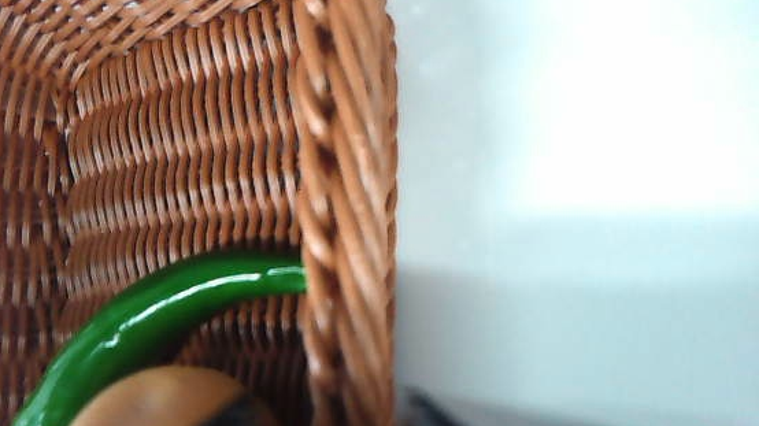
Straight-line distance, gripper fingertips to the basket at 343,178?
50 mm
